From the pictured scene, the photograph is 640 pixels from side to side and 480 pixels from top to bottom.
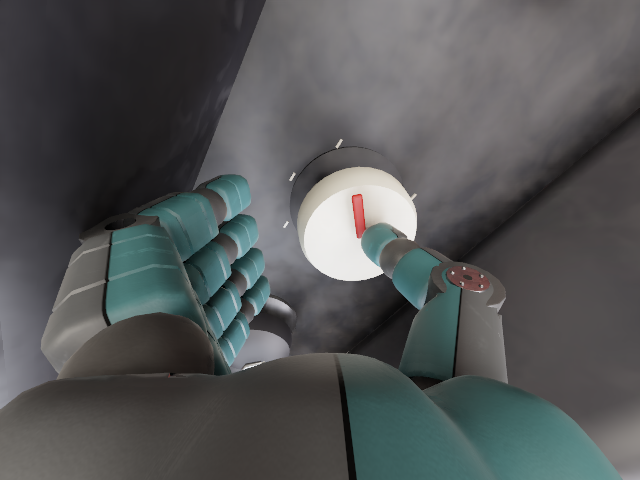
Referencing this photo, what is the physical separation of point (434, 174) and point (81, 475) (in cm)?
27.8

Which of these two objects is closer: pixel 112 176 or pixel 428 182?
pixel 112 176

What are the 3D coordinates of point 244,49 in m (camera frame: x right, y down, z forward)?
(-0.051, -0.128, 0.153)

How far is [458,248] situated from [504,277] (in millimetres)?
75

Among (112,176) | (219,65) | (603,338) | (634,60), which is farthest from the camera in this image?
(634,60)

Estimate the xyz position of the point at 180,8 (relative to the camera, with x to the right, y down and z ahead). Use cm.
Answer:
(-4.4, -7.3, 7.2)

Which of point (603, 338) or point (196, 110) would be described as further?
point (603, 338)

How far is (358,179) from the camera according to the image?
170mm

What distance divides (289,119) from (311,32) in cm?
6.2

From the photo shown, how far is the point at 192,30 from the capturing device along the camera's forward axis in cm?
8.4

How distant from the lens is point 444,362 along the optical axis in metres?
0.075

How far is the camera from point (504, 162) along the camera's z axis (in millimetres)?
239

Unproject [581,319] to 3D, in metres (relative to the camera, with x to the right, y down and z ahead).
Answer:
(0.199, 0.060, 0.173)

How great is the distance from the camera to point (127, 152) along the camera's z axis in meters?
0.083

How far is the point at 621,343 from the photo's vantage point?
0.153 meters

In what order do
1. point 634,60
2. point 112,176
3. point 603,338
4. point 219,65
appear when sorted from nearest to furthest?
point 112,176
point 219,65
point 603,338
point 634,60

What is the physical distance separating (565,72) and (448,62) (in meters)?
0.108

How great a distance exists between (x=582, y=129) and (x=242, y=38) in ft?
1.054

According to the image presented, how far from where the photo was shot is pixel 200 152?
17.4 cm

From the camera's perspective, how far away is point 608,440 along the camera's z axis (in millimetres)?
143

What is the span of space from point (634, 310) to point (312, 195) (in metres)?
0.237

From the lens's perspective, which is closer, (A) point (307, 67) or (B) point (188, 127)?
(B) point (188, 127)

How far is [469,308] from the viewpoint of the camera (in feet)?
0.305
